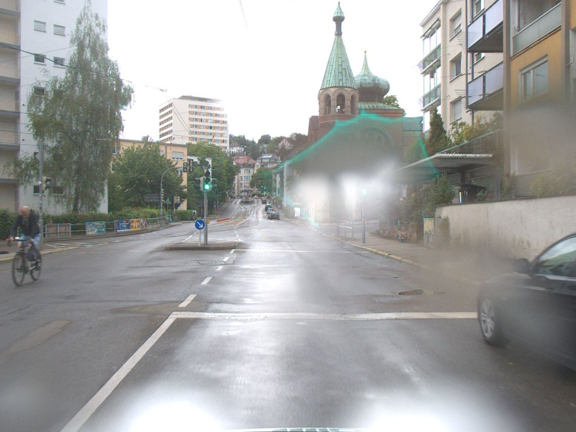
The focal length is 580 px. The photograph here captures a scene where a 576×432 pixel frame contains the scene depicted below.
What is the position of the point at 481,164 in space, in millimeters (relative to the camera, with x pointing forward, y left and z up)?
(27610, -9168, 2317)

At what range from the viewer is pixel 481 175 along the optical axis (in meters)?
27.5

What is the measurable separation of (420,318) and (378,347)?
2.08 metres

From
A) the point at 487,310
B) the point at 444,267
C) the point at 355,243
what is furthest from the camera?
the point at 355,243

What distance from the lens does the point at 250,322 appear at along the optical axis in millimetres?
7922

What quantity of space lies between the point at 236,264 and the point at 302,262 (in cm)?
209

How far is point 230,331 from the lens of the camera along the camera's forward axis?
7.24 m

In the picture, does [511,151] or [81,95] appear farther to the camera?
[81,95]

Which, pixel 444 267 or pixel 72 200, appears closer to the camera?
pixel 444 267

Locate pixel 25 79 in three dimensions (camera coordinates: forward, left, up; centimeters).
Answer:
(5044, 2279, 1127)

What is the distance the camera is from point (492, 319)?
706 cm

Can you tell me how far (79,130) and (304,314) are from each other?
49.6 meters

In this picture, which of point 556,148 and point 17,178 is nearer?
point 556,148

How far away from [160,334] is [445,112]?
37.2 m

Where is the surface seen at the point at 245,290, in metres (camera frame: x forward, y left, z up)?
(10.97, 0.80, -1.35)

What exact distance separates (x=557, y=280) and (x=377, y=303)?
4.26 meters

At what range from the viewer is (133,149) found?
79.7m

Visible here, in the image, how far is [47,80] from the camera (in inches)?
2032

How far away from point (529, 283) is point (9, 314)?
7.10m

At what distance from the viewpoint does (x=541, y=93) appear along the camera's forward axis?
72.7 ft

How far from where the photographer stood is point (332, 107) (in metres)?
67.1

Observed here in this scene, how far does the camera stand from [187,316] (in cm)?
829

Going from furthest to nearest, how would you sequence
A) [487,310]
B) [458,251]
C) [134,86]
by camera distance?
1. [134,86]
2. [458,251]
3. [487,310]
